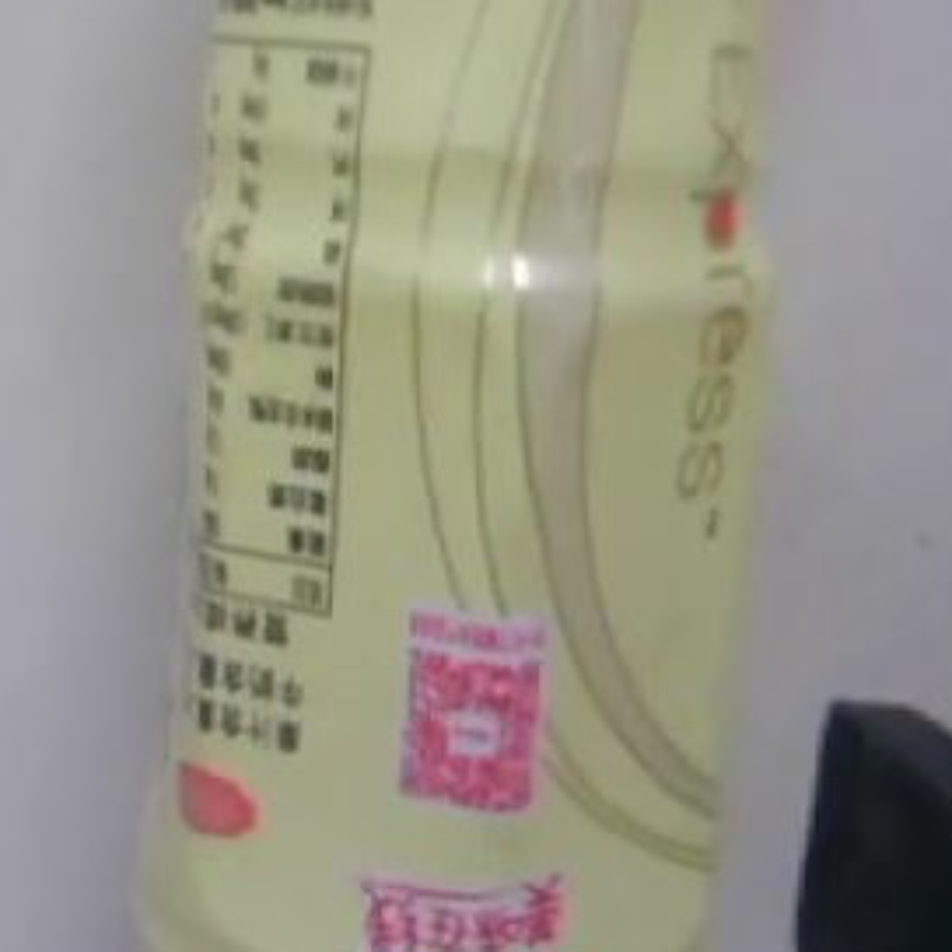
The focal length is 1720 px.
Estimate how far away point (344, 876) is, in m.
0.16
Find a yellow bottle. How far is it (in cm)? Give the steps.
Location: (474, 239)
Opposite edges: (196, 420), (755, 452)
Size in pixels = sqrt((755 - 196)^2 + (452 - 420)^2) = 560 px
Physical size ≈ 5.4 cm
Distance = focal length * physical size / size in pixels = 1720 * 5.4 / 560 = 16.6 cm
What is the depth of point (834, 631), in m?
0.21
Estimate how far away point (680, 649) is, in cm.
16.7
